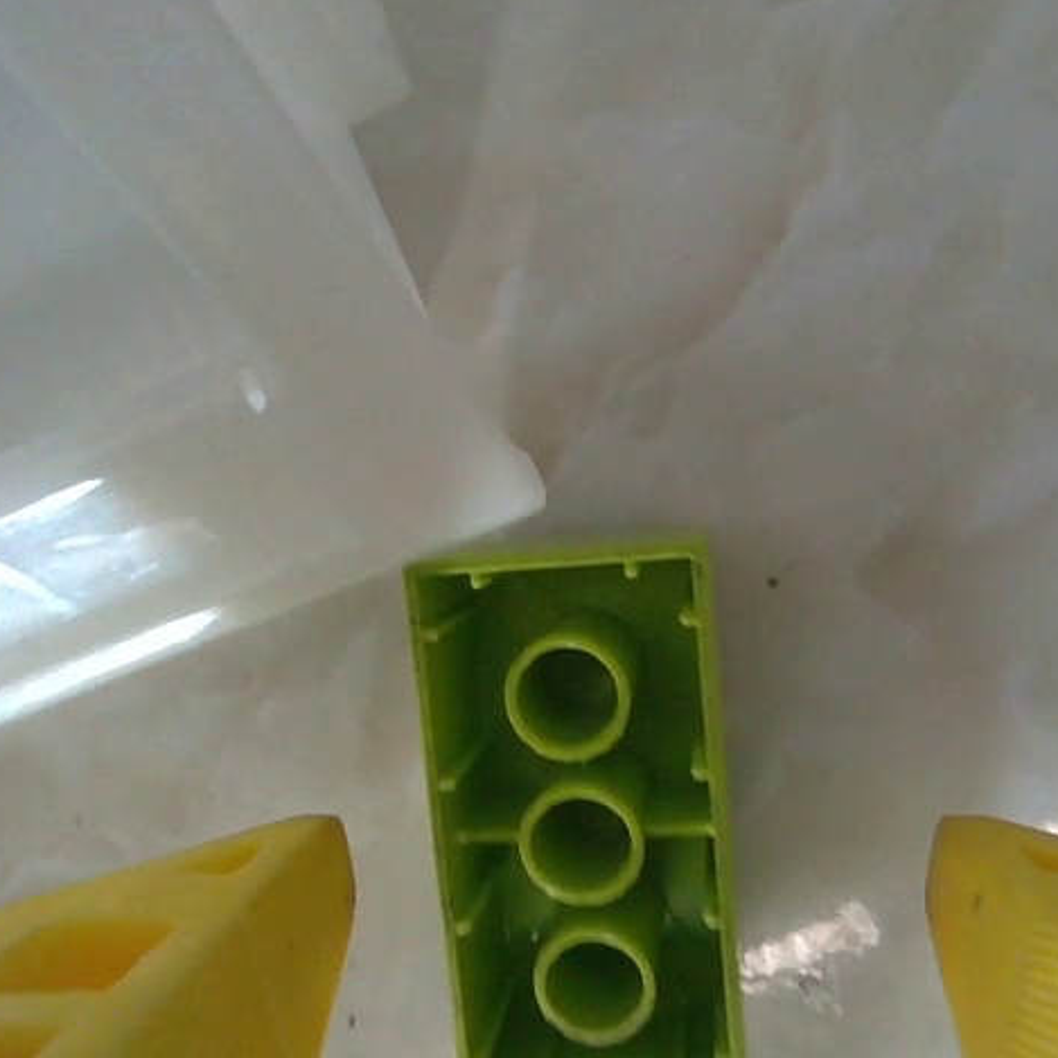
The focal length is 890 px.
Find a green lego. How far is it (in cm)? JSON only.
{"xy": [598, 905], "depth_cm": 9.8}
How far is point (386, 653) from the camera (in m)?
0.118
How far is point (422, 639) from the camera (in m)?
0.092
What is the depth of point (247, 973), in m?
0.070
